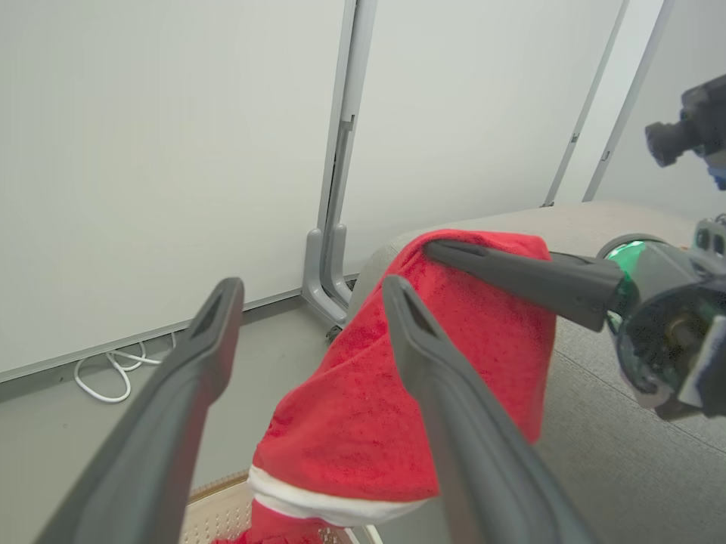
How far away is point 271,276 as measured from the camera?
2.837ft

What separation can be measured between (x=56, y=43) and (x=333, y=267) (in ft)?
2.31

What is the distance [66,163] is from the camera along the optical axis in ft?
1.61

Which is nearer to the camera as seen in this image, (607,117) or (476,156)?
(476,156)

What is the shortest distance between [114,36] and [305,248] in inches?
21.69

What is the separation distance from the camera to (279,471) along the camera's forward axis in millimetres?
177

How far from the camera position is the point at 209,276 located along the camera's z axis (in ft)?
2.45

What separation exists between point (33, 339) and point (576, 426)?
31.60 inches

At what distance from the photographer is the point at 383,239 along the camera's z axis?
107.6 cm

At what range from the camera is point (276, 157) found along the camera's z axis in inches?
28.57

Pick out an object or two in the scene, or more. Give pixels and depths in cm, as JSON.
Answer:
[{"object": "seat", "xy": [634, 454], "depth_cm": 37.3}, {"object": "held clothing", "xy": [354, 409], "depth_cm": 17.1}]

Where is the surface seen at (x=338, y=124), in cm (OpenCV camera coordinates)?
(-5.2, -32.1, 78.9)

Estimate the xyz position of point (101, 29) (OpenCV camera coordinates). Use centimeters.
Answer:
(-35.6, -33.3, 44.9)

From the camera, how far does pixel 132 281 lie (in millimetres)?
641

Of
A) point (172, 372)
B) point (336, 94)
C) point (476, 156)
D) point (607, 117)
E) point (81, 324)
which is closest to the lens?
point (172, 372)

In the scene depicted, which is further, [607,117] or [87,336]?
[607,117]

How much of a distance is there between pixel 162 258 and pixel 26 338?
0.26 meters

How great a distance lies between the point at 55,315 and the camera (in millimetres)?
574
